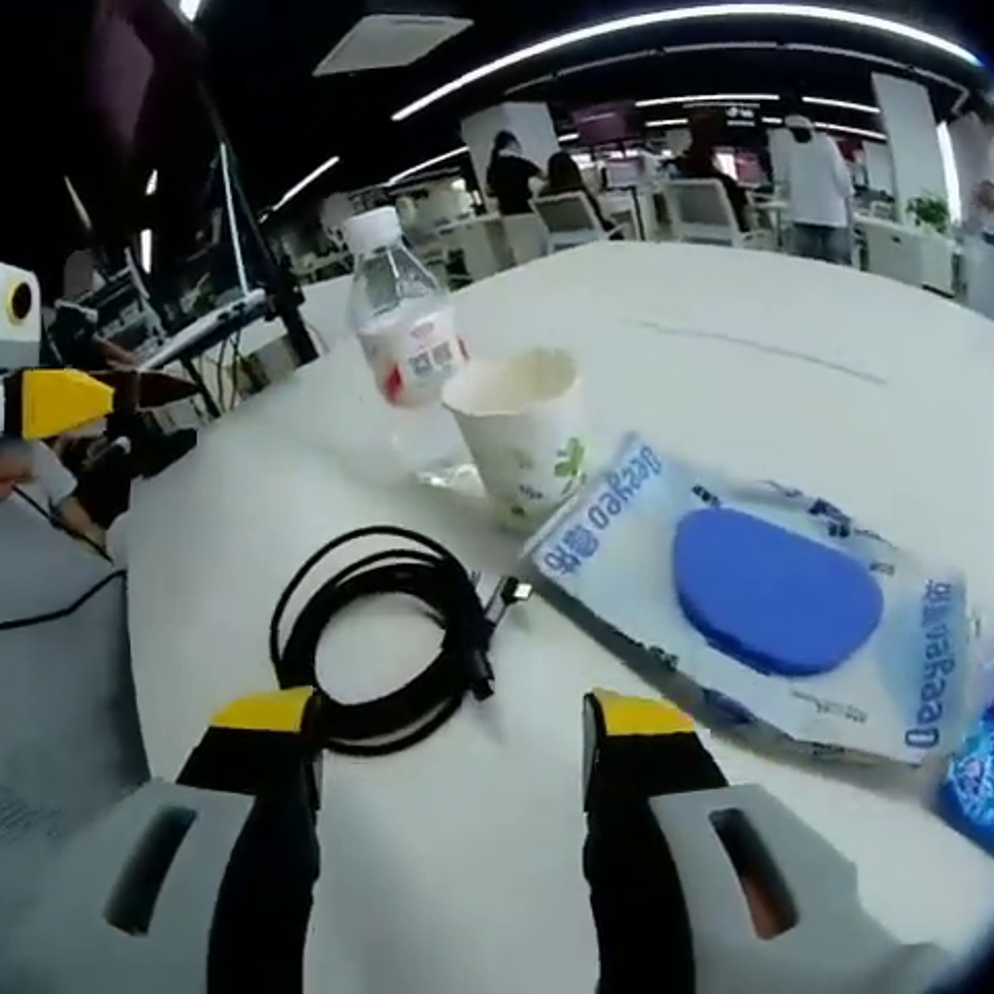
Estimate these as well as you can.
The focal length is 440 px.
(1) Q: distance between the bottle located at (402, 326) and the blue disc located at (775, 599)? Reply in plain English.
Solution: Looks like 222 mm.
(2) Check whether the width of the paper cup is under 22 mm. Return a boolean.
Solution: False
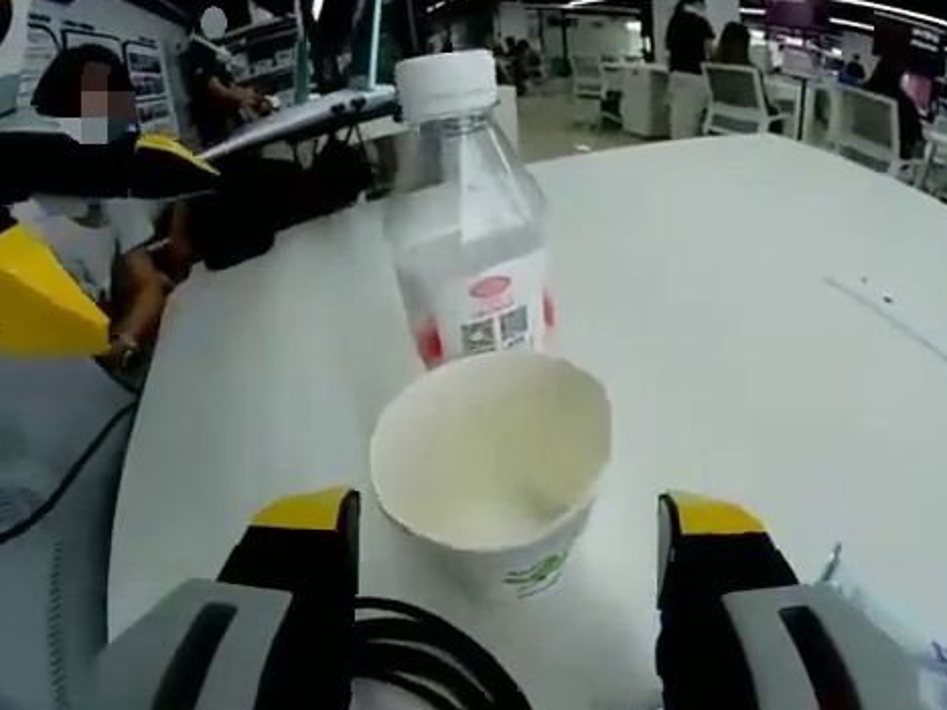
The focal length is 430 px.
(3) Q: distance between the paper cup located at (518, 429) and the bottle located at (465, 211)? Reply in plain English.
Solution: Looks like 74 mm.
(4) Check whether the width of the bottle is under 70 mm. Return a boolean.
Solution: True
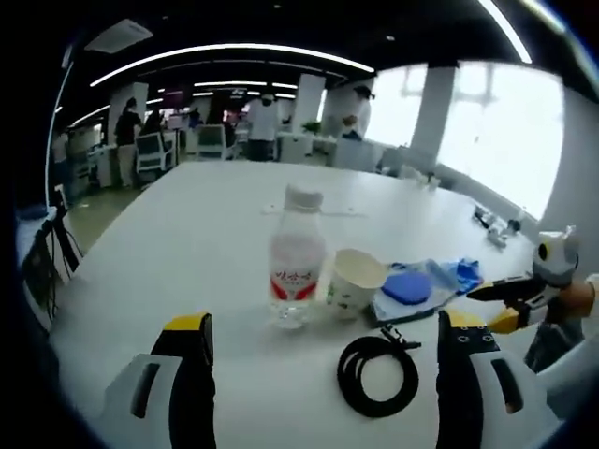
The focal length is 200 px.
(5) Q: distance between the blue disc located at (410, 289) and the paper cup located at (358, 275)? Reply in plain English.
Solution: Looks like 150 mm.
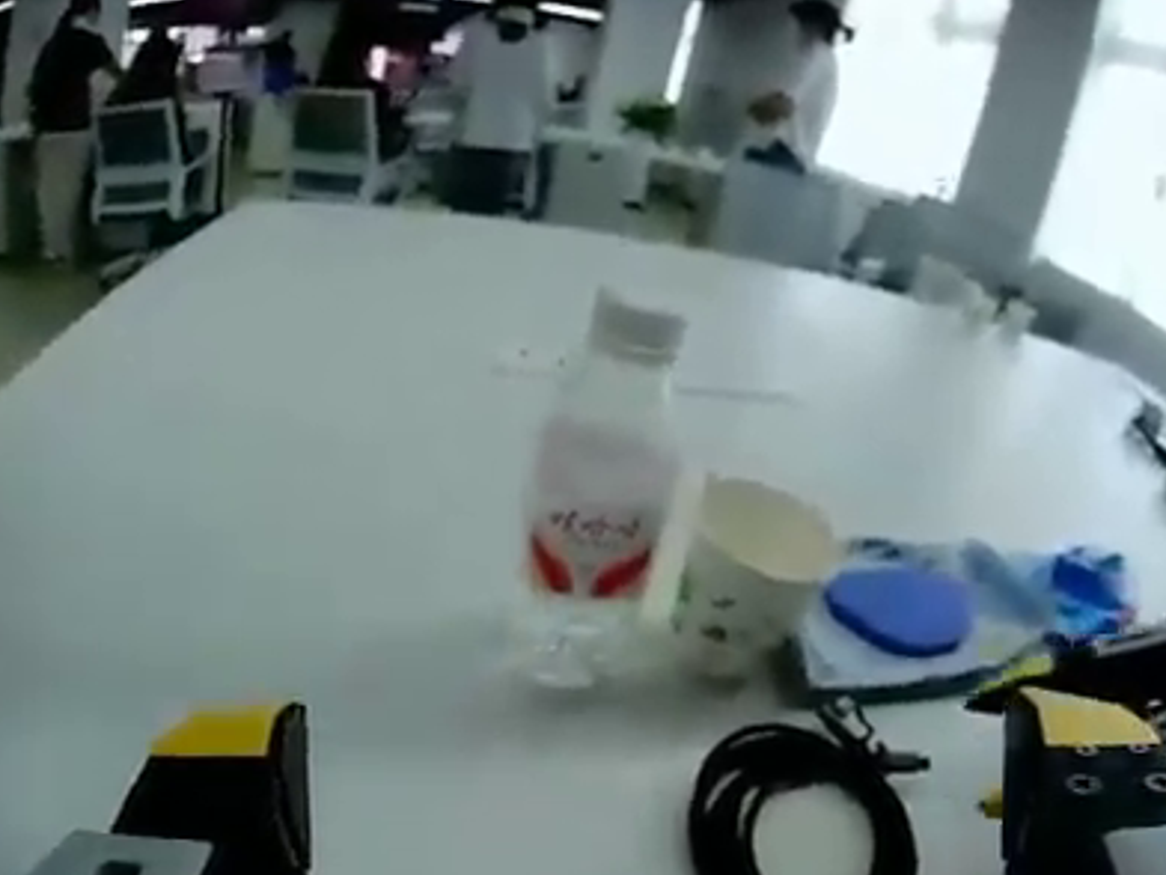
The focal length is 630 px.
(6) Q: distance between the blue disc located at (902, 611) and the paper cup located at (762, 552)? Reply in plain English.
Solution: Looks like 150 mm.
